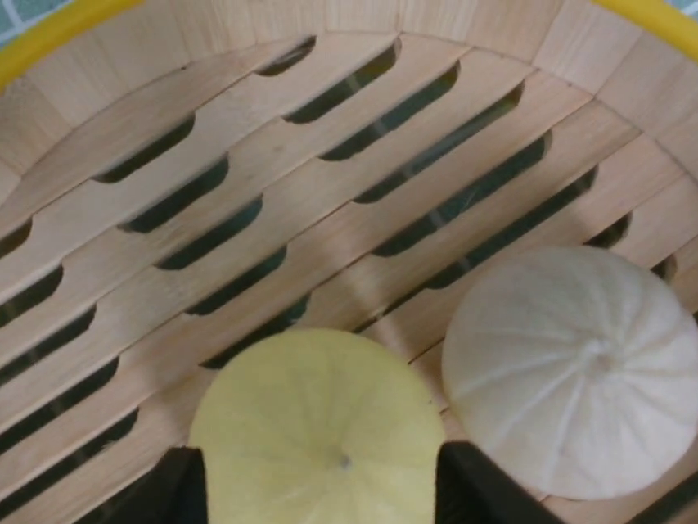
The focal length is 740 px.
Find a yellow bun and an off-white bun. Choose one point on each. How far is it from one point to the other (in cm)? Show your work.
Yellow bun: at (317, 458), depth ≈ 13.9 cm
Off-white bun: at (574, 372), depth ≈ 13.8 cm
Gap in the image plane ≈ 5.0 cm
Depth gap = 13.9 - 13.8 = 0.1 cm
Straight-line distance = √(gap in the image plane² + depth gap²) = √(5.0² + 0.1²) = 5.0 cm
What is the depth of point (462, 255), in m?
0.18
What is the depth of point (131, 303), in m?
0.19
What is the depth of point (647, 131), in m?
0.17
